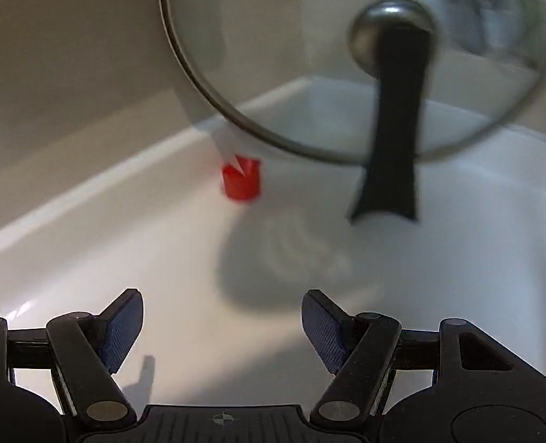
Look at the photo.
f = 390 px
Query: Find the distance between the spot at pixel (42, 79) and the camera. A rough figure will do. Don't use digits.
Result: Twenty-three centimetres
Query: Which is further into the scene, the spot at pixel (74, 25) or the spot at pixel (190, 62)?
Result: The spot at pixel (190, 62)
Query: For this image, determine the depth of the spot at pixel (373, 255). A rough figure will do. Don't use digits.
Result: Twenty-nine centimetres
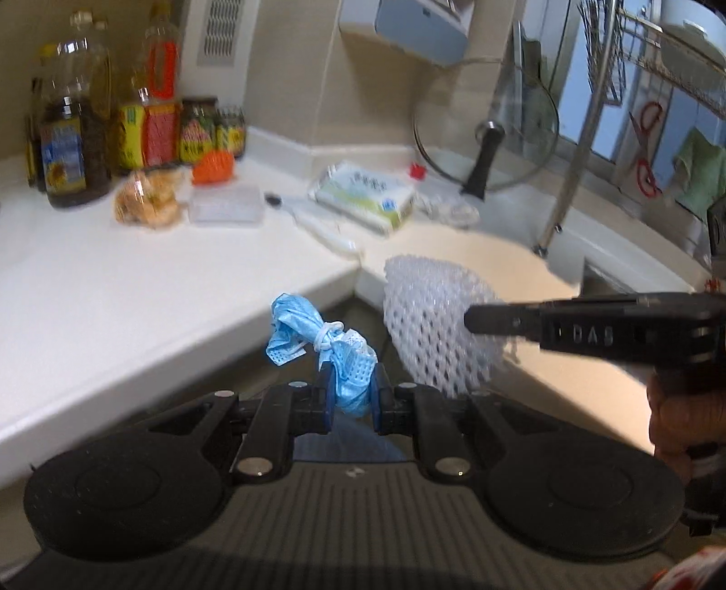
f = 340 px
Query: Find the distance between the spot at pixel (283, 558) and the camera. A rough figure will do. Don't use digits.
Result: Four centimetres
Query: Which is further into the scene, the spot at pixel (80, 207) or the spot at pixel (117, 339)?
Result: The spot at pixel (80, 207)
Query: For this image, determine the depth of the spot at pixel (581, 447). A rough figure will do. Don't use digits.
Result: Six centimetres
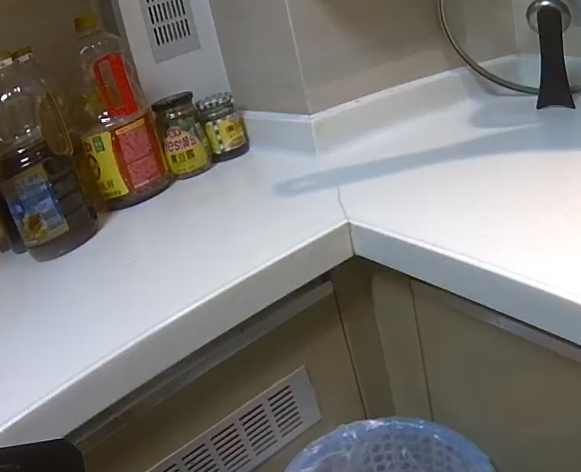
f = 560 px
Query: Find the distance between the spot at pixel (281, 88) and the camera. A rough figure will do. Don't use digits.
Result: Eighty-two centimetres
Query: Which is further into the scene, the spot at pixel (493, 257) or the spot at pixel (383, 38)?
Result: The spot at pixel (383, 38)
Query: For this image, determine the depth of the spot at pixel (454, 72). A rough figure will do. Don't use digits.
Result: Eighty-nine centimetres
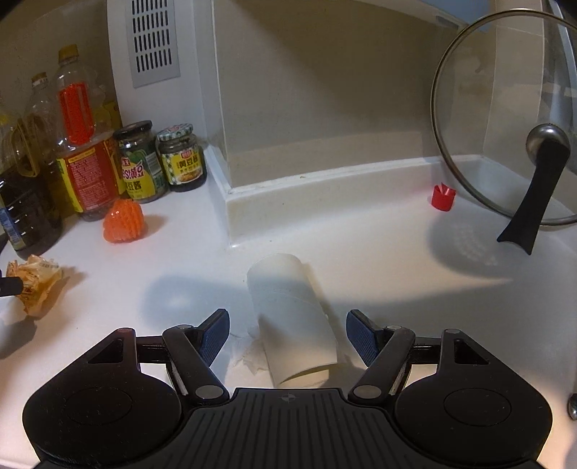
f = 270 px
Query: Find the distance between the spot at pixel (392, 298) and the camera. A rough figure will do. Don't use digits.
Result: Twenty-three centimetres
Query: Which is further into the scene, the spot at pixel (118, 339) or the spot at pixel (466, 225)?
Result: The spot at pixel (466, 225)
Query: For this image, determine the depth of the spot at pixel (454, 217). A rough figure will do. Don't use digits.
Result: Thirty-three centimetres
